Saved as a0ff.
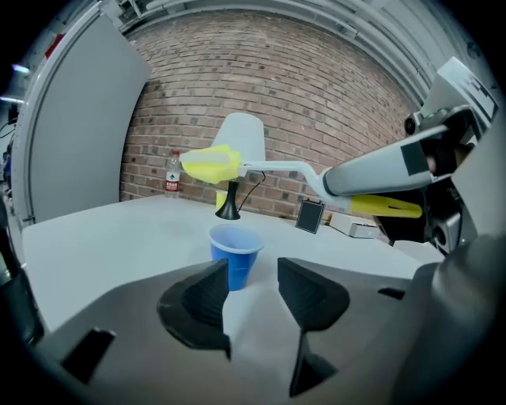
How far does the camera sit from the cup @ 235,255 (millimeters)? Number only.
116
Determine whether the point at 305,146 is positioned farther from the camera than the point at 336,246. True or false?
true
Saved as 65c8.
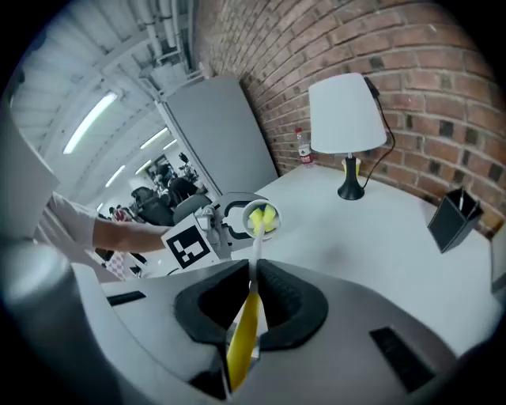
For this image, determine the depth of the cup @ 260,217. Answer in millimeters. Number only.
203
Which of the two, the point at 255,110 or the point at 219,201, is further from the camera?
point at 255,110
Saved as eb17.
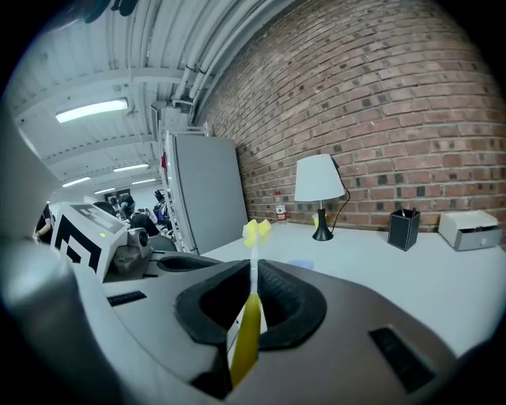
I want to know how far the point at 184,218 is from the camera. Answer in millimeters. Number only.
733
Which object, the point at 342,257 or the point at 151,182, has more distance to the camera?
point at 151,182
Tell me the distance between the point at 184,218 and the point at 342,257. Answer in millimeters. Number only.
870
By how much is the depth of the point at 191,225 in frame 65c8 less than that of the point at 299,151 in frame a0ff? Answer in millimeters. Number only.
384
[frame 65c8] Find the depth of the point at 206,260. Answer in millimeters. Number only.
169
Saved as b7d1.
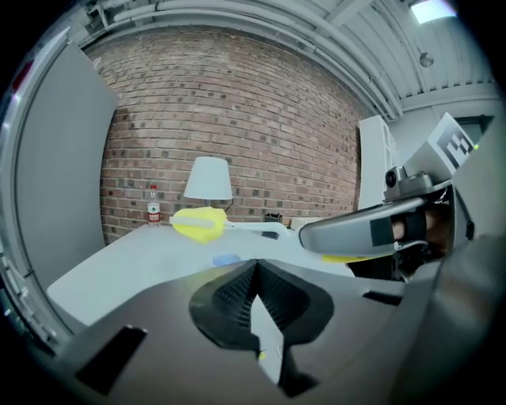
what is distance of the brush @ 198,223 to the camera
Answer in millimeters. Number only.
141
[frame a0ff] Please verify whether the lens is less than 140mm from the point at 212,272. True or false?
true
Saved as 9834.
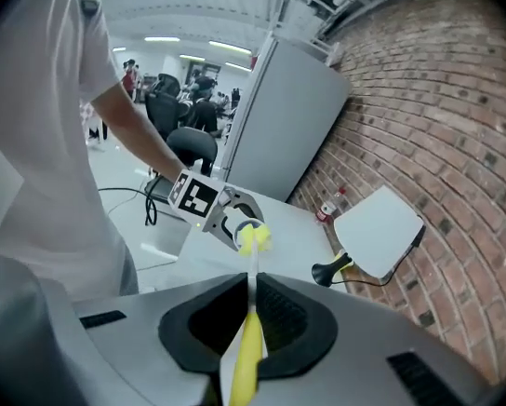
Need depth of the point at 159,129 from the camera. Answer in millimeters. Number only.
1027
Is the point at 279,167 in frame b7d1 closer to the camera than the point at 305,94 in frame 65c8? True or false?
false
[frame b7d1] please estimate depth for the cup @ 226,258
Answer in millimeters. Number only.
276
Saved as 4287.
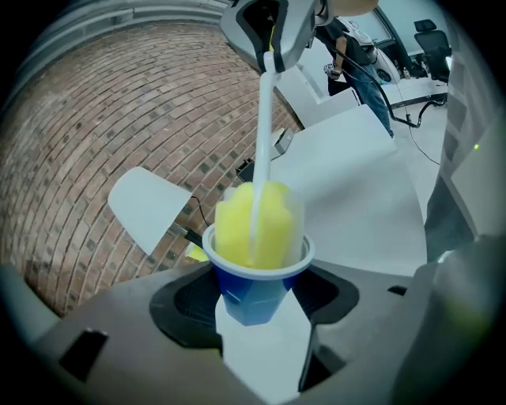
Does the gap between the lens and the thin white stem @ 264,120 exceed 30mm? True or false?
true
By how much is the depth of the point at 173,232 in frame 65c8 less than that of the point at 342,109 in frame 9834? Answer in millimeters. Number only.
582
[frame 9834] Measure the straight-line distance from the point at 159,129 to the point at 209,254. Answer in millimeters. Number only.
1247
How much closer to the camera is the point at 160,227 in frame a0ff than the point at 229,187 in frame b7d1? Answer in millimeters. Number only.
270
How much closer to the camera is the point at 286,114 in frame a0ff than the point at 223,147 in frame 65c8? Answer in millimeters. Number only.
244
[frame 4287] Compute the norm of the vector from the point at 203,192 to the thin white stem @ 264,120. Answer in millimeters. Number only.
498
